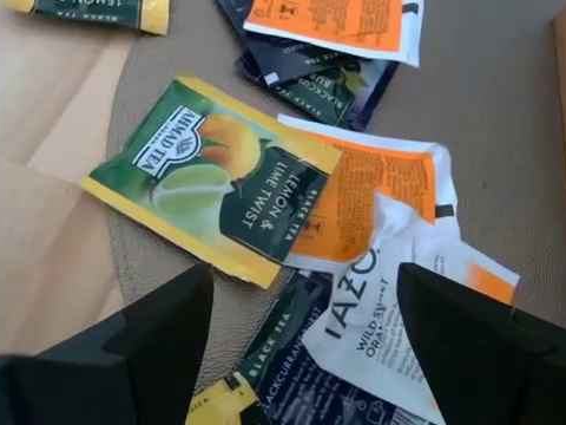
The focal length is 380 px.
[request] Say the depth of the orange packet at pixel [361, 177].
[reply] 16.4 cm or so.
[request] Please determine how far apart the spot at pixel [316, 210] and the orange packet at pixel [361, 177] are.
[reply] Straight line: 2.7 cm.
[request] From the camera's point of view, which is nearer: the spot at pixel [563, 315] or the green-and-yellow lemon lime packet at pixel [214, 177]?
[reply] Looks like the green-and-yellow lemon lime packet at pixel [214, 177].
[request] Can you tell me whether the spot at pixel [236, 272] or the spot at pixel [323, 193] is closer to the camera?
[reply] The spot at pixel [236, 272] is the nearer one.
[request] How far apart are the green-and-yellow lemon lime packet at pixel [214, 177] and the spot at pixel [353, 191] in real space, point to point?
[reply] I get 5.8 cm.
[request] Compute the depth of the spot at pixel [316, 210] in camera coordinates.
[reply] 15.3 cm.
